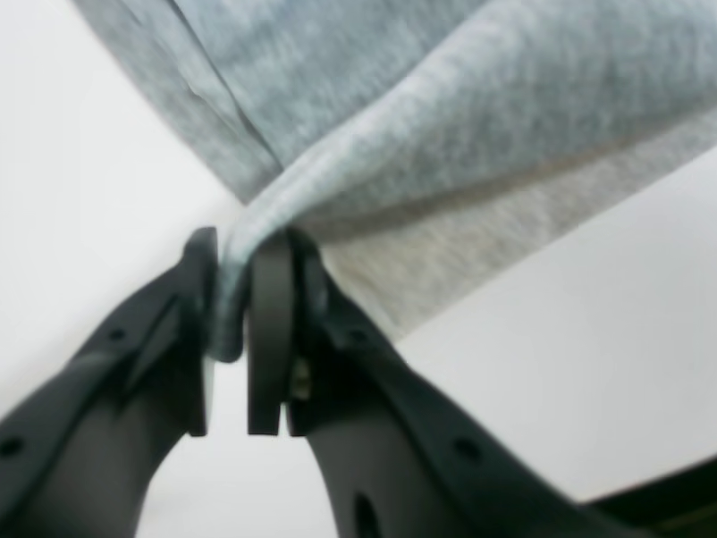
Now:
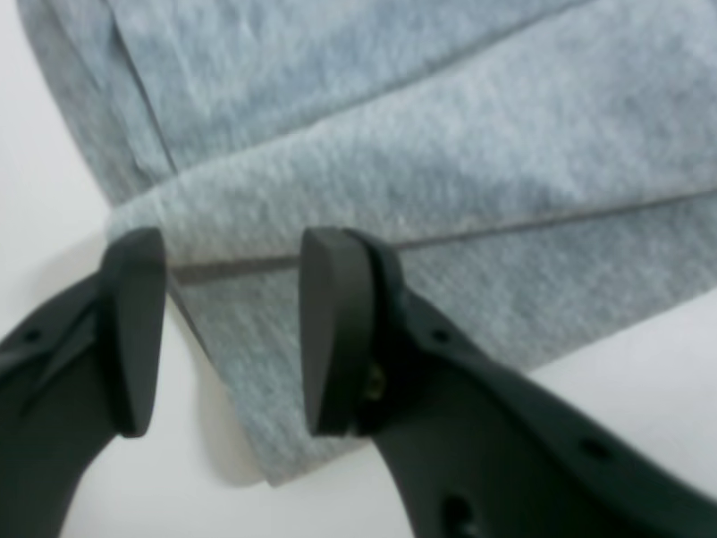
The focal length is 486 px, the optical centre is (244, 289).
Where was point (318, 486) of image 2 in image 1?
hidden
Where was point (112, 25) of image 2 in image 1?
out of view
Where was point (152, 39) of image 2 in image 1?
out of view
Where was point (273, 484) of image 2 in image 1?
hidden
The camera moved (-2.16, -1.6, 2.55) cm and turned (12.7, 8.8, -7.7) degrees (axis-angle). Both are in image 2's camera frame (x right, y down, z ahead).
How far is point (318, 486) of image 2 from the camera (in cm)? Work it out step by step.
Match in image 1: hidden, so can't triangulate
Depth by eye ~ 19.9 cm
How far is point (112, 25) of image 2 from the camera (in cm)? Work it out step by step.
Match in image 1: out of view, so can't triangulate
Depth by eye ~ 20.1 cm
